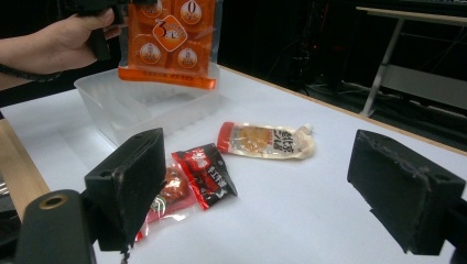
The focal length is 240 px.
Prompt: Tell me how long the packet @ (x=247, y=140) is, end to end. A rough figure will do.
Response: Somewhere around 16 cm.

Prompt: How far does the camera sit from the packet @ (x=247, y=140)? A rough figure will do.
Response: The camera is 40 cm from the packet @ (x=247, y=140).

